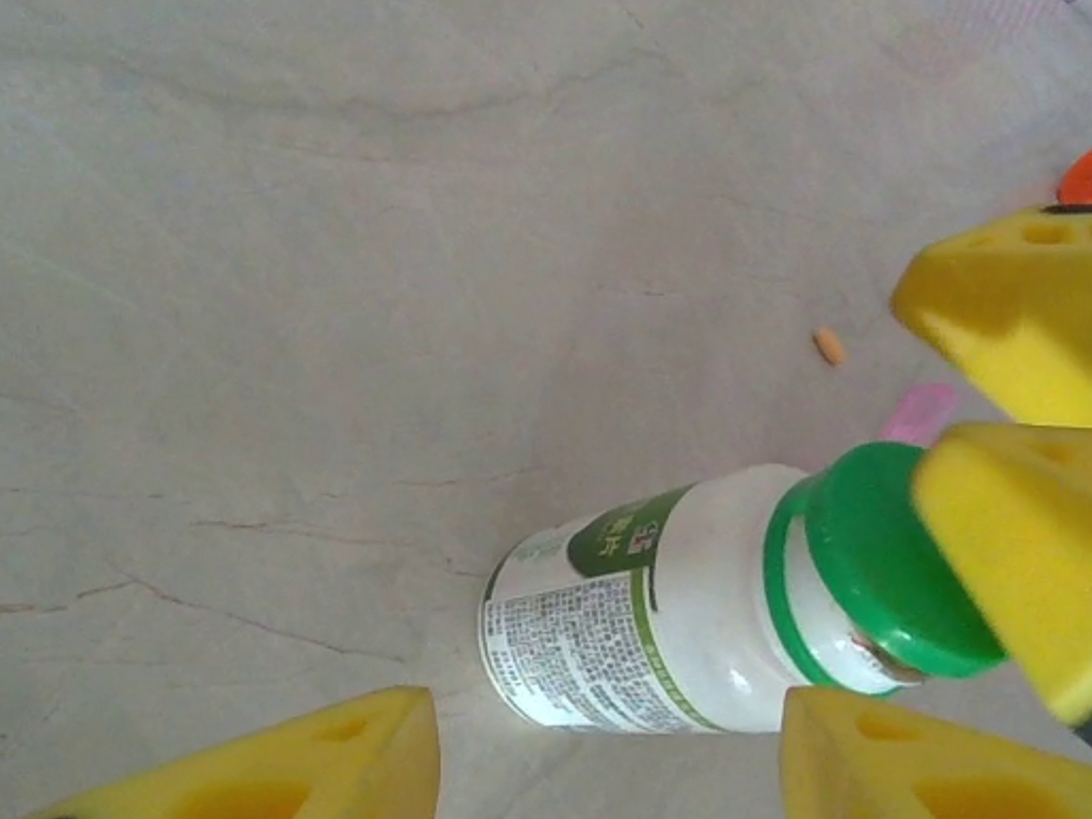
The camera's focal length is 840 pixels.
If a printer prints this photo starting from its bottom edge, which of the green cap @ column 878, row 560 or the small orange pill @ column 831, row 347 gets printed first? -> the green cap
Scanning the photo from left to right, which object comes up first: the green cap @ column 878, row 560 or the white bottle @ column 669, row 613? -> the white bottle
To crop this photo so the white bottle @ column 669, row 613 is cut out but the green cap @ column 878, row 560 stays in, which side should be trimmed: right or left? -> left
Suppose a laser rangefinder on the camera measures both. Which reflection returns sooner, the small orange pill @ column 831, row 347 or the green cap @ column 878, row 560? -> the green cap
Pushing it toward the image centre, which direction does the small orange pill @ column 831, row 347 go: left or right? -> left
